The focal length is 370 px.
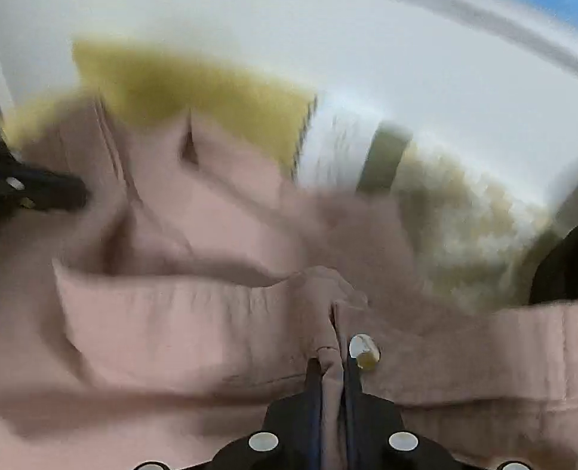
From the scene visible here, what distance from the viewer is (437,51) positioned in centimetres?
19.1

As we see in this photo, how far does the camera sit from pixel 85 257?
188mm

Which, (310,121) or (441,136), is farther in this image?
(310,121)

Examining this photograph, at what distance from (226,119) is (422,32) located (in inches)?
7.31

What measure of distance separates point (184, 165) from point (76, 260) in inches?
3.67

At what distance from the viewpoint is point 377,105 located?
243 millimetres

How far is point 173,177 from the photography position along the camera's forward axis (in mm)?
230

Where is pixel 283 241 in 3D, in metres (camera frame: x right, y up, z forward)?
(-0.003, -0.003, 0.208)

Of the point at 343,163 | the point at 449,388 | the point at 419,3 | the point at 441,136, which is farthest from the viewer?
the point at 343,163

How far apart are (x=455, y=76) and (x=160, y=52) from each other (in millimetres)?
298

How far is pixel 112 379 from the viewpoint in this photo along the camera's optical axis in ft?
0.482

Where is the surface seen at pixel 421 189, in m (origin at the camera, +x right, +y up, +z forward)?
(0.089, 0.032, 0.238)

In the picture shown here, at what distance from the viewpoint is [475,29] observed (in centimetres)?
16.7

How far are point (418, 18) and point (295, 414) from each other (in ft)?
0.714

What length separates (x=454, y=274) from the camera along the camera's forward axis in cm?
24.0

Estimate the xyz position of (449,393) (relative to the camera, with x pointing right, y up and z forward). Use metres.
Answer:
(0.057, -0.056, 0.113)

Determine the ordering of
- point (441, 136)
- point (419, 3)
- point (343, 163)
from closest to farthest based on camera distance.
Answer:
point (419, 3), point (441, 136), point (343, 163)

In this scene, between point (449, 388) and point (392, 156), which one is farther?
point (392, 156)

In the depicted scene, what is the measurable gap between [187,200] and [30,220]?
0.355ft

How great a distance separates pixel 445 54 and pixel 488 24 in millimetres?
35

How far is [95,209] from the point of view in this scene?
8.14 inches

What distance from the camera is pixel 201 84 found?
318 mm

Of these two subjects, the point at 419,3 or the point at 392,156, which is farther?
the point at 392,156
